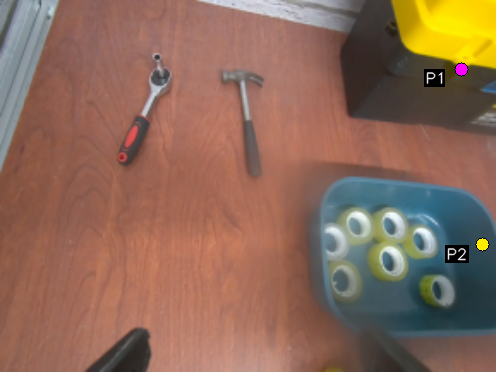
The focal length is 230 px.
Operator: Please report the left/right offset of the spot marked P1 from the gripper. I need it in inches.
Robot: Right: 9.8 inches.
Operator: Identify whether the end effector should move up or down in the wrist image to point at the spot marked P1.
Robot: Up.
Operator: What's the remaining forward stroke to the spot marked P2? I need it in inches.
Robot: 7.3 inches.
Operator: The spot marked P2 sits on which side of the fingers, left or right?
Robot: Right.
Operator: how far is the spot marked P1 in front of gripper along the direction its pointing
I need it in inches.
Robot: 9.9 inches.
